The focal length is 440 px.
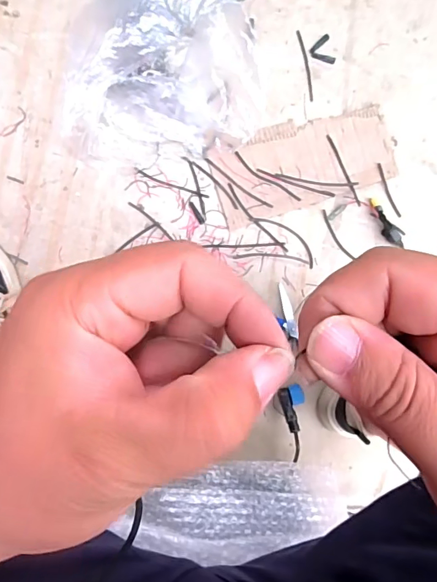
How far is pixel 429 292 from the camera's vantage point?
121 millimetres

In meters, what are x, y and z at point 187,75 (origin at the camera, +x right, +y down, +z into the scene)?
(-0.045, -0.318, 0.644)

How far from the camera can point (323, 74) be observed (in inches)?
28.03

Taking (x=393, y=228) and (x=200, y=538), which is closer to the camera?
(x=200, y=538)

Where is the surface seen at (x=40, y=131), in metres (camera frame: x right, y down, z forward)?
(-0.272, -0.244, 0.669)

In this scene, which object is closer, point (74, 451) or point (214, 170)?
point (74, 451)

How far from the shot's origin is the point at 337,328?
0.408 feet

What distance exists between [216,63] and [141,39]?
0.366 ft

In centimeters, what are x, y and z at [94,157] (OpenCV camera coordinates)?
(-19.0, -20.4, 66.9)

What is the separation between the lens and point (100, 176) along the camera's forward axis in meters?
0.67

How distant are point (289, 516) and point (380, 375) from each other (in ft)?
1.47

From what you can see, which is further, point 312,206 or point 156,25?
point 312,206

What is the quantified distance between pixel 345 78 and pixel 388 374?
71.7 centimetres

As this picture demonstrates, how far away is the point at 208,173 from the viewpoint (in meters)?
0.69

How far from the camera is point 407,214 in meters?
0.73

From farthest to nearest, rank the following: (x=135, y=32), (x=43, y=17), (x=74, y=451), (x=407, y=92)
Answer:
1. (x=407, y=92)
2. (x=43, y=17)
3. (x=135, y=32)
4. (x=74, y=451)

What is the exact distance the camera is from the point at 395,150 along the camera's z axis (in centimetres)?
72.6

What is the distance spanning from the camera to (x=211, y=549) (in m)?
0.45

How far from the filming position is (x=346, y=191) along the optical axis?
71.1cm

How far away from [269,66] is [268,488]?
624 millimetres

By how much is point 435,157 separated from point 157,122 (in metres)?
0.47

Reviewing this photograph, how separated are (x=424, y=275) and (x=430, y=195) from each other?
695 mm

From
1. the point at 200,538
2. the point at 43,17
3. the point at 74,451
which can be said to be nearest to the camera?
the point at 74,451
